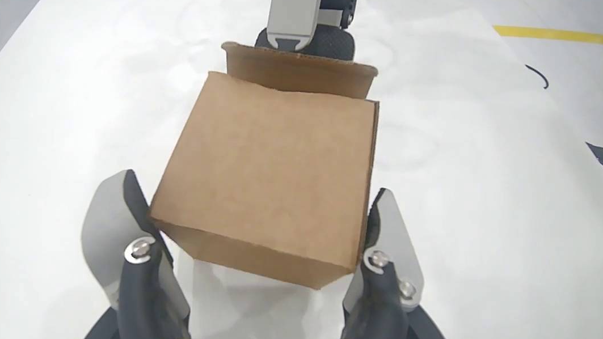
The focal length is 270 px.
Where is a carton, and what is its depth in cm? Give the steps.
Position in the image: (272, 178)
Edge pixels: (168, 162), (367, 199)
Span in the image = sqrt((367 - 168)**2 + (199 - 162)**2) = 202 px
True span ~ 7.8 cm
Distance = focal length * true span / span in the image = 270 * 7.8 / 202 = 10.4 cm
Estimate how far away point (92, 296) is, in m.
0.158
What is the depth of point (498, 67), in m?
0.284
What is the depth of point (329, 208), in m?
0.097
